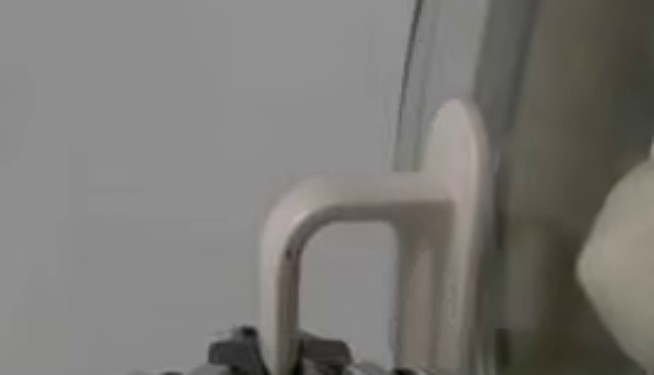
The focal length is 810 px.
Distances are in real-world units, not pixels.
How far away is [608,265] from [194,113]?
264mm

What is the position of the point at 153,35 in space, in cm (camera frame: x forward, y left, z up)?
(45.4, 10.1, 8.7)

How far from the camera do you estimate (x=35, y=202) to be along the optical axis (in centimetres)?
46.3

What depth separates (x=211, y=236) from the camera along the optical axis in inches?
18.66

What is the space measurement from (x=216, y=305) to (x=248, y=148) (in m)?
0.096

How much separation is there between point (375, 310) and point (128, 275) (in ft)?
0.489

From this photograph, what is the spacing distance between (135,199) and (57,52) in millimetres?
97

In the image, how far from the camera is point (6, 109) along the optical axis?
45.4cm

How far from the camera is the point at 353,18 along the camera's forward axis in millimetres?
462

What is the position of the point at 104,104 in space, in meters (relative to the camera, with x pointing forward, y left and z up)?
(0.457, 0.131, 0.049)

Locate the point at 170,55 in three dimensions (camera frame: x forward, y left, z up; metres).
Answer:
(0.456, 0.091, 0.076)

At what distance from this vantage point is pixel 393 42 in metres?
0.466

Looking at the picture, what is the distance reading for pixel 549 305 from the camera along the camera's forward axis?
1.034 feet

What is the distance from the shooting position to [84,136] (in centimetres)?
45.9

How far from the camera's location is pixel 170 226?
1.546 ft

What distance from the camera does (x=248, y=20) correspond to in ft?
1.499

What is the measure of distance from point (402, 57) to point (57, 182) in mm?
215

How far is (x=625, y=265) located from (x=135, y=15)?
11.88 inches
